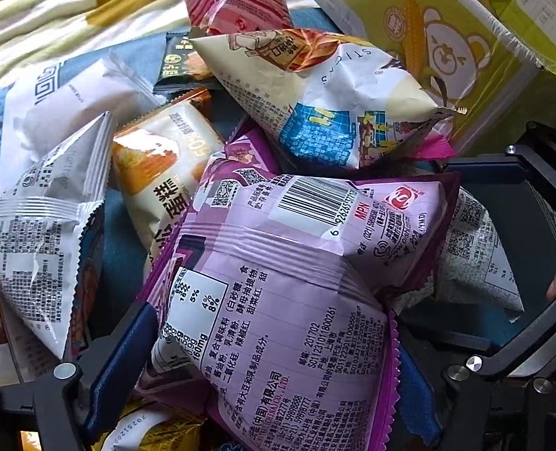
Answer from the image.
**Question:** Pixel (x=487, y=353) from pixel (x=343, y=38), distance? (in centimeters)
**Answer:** That's roughly 15.9 centimeters.

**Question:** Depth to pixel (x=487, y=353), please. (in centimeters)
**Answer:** 10.9 centimeters.

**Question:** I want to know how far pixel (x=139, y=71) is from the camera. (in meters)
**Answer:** Close to 0.233 meters.

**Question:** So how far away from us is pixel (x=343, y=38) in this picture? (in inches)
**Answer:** Maybe 5.5 inches.

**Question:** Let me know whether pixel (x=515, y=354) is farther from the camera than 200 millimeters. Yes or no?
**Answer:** No.

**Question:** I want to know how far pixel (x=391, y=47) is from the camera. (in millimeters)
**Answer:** 217 millimeters from the camera.

